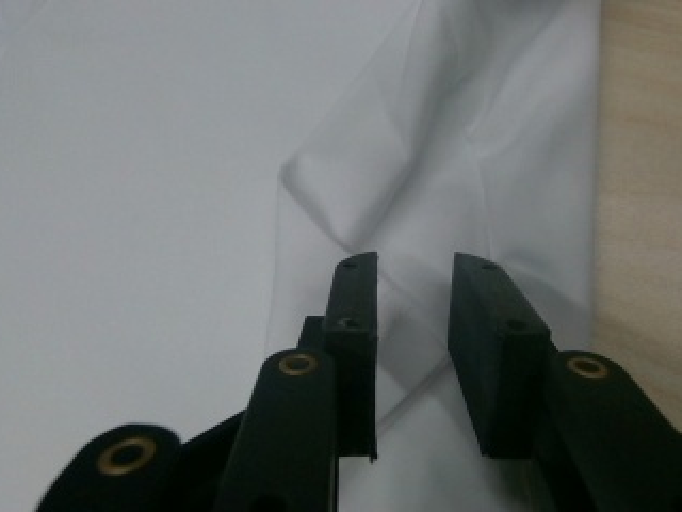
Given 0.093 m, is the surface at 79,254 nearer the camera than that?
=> no
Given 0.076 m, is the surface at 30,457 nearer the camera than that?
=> no
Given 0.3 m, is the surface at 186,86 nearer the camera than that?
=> yes
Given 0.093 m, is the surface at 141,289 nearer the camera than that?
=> no
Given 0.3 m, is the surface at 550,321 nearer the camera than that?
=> yes
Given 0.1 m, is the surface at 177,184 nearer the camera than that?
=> no
